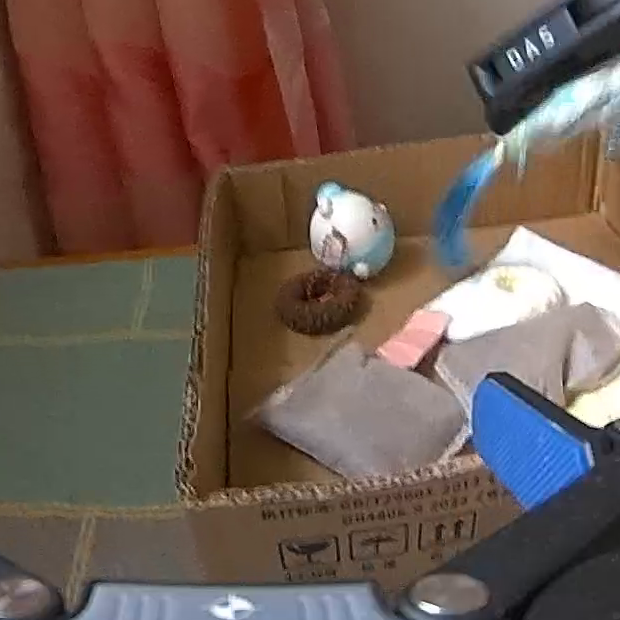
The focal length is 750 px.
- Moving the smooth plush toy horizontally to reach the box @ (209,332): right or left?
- left
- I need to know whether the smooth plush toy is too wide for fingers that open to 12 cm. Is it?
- no
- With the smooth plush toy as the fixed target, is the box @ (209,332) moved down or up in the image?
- up
